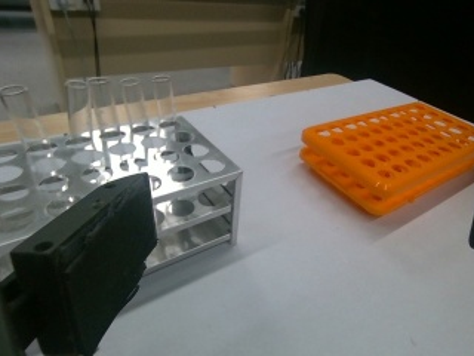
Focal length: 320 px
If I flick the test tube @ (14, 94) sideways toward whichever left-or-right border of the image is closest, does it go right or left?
Left
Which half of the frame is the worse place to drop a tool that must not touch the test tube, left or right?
Left
